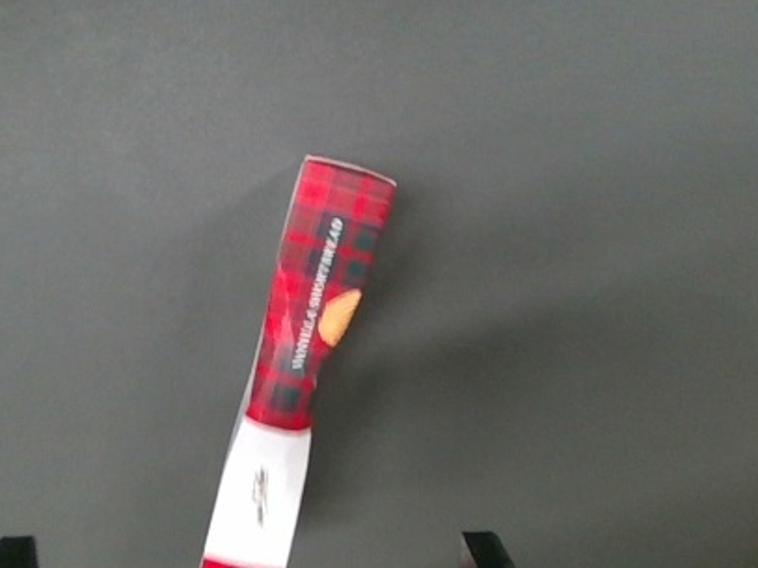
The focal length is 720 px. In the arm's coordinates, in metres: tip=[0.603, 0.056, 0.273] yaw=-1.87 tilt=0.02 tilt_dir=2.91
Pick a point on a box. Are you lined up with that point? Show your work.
Box: pixel (297, 373)
Where the gripper would land: (268, 355)
Error right in the picture ~ 0.014 m
Error up in the picture ~ -0.007 m
Picture right, in the arm's axes = (cos(yaw), sin(yaw)) = (cos(-1.87), sin(-1.87)) = (-0.295, -0.956)
Picture up, in the arm's axes = (-sin(yaw), cos(yaw)) = (0.956, -0.295)
Move = error right * picture right + error up * picture up = 0.014 * (-0.295, -0.956) + (-0.007) * (0.956, -0.295) = (-0.011, -0.011) m
Goal = tip + move = (0.603, 0.056) + (-0.011, -0.011) = (0.592, 0.045) m
Distance to move = sqrt((-0.011)**2 + (-0.011)**2) = 0.016 m
Lined up (within 0.02 m)? 0.016 < 0.02, so yes
